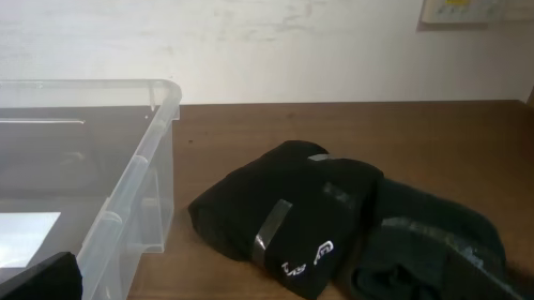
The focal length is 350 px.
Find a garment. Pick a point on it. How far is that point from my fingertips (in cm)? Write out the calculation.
Where the fingertips would meet: at (244, 271), depth ≈ 9.5 cm
Garment: at (299, 192), depth ≈ 32.0 cm
Forward = object depth - fingertip depth = 32.0 - 9.5 = 22.5 cm
Right of the fingertips ≈ 5.0 cm
Down from the fingertips ≈ 1.0 cm
Distance = √(forward² + right² + down²) = √(22.5² + 5.0² + 1.0²) = 23.1 cm
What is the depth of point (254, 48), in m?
0.581
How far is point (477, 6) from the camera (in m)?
0.551
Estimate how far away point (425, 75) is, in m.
0.620
